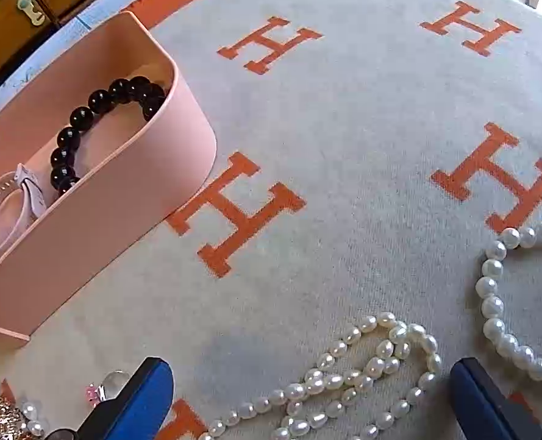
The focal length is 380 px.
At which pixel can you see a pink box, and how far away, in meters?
[108, 214], 0.142 meters

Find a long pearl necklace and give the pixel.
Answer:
(327, 415)

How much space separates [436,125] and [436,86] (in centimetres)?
2.6

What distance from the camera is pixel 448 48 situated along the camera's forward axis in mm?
171

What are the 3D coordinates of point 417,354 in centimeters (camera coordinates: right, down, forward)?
(4.8, 4.4, 11.2)

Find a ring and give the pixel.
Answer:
(108, 388)

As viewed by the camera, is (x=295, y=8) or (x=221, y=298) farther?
(x=295, y=8)

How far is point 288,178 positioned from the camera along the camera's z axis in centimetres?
15.7

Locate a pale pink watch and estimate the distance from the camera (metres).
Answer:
(4, 208), 0.208 metres

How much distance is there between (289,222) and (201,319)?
5.1 cm

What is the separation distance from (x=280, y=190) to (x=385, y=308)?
0.064 m

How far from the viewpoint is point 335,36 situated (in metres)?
0.194

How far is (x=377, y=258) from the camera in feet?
0.430

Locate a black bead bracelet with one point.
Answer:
(96, 111)

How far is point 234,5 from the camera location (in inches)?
9.37

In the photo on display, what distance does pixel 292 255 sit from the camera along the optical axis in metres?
0.140

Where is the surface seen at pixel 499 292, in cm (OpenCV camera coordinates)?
(8.1, 2.4, 11.3)

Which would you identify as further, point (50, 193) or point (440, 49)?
point (50, 193)

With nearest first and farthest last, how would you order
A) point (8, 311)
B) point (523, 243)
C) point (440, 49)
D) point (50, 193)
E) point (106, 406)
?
point (106, 406) < point (523, 243) < point (8, 311) < point (440, 49) < point (50, 193)

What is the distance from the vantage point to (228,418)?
11.8 centimetres

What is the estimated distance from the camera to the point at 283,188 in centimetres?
15.5
